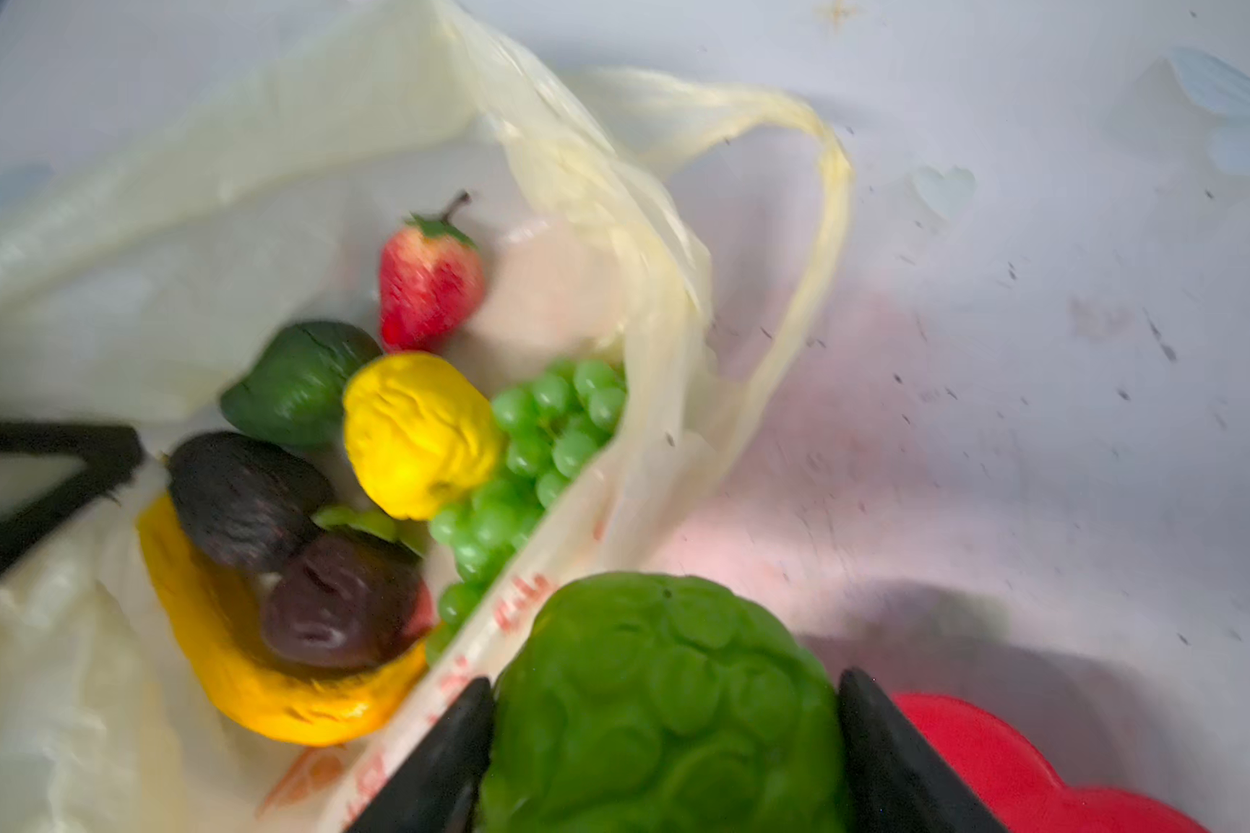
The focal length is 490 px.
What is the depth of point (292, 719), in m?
0.212
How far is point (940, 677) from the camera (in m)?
0.223
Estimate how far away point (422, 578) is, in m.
0.245
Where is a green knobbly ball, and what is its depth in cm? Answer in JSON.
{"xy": [666, 708], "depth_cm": 7.0}
